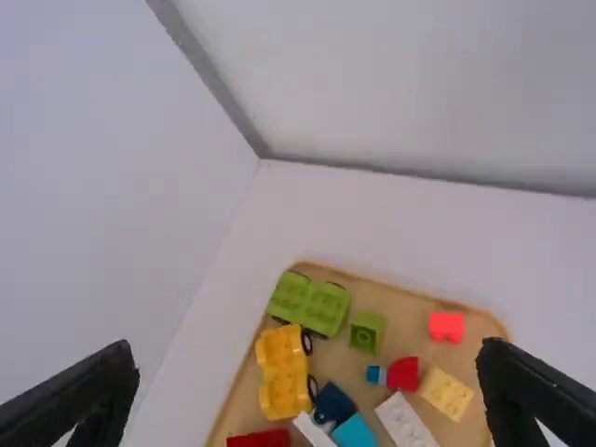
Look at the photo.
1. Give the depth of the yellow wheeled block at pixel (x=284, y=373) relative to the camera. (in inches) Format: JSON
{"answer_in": 15.7}
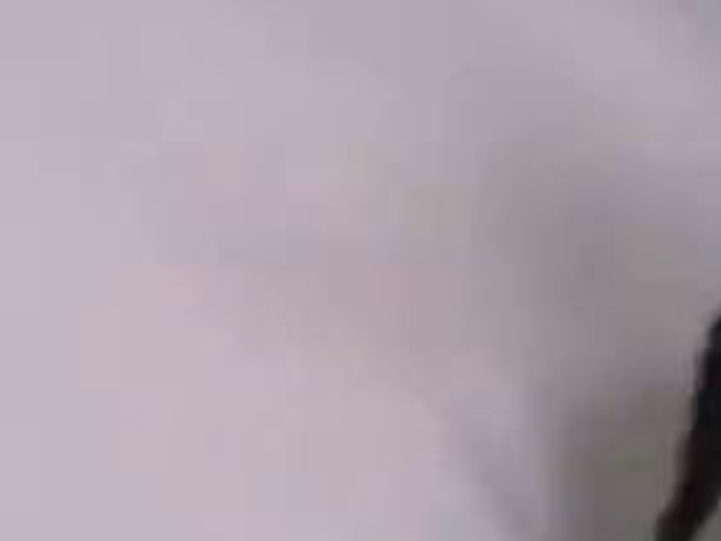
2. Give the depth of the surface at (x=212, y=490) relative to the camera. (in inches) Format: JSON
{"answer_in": 9.9}
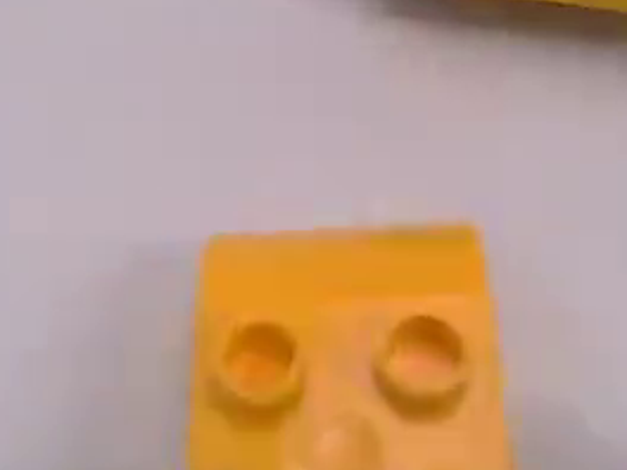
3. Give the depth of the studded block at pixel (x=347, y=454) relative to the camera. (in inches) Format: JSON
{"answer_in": 3.6}
